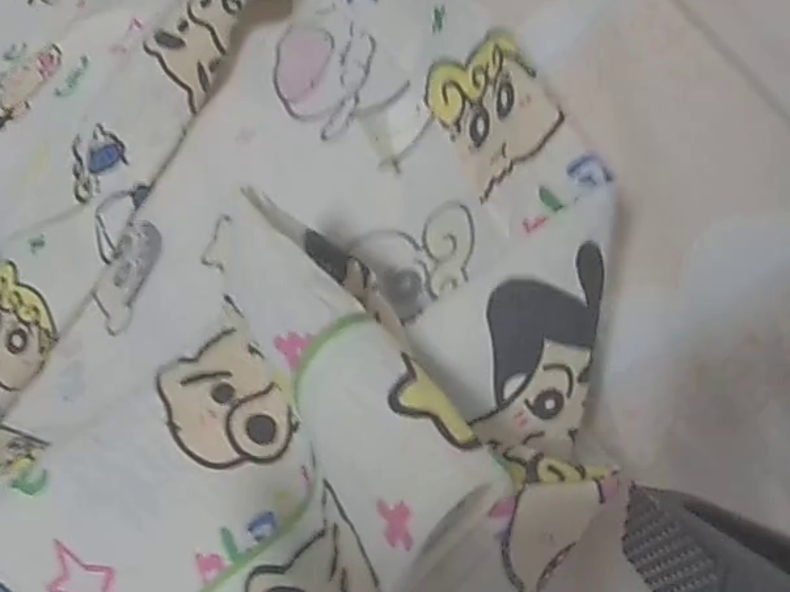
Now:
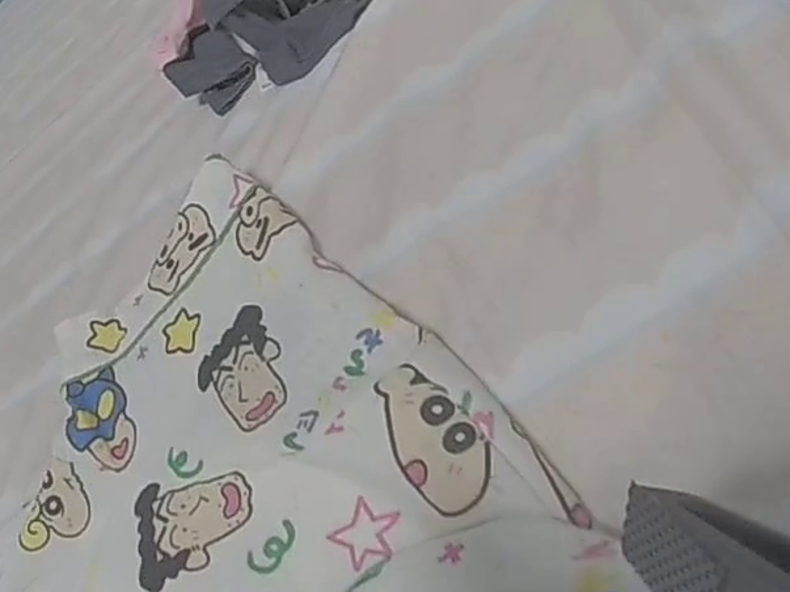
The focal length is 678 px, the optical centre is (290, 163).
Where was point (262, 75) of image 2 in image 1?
out of view
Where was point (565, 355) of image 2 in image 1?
out of view
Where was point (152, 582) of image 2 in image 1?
out of view
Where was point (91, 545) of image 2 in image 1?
out of view
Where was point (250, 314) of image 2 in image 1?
out of view
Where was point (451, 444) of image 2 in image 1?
out of view
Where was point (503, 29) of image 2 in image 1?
out of view
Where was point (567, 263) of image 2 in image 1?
out of view
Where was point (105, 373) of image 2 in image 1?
out of view
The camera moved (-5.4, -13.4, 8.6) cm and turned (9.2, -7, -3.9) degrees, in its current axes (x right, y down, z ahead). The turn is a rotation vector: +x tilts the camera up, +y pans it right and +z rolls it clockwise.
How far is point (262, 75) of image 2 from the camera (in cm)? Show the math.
In image 1: out of view, so can't triangulate
Depth by eye ≈ 42.0 cm
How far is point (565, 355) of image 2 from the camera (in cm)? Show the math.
In image 1: out of view, so can't triangulate
Depth by eye ≈ 20.4 cm
